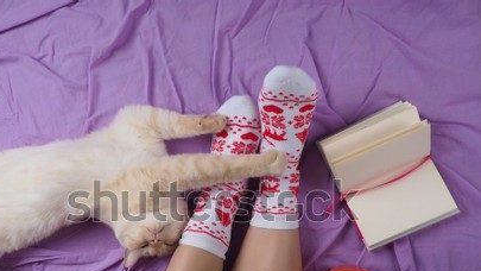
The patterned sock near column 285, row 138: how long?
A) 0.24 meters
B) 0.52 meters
A
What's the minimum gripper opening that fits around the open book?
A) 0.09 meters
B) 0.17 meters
B
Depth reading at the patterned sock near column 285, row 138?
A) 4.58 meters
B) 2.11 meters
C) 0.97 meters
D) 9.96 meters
C
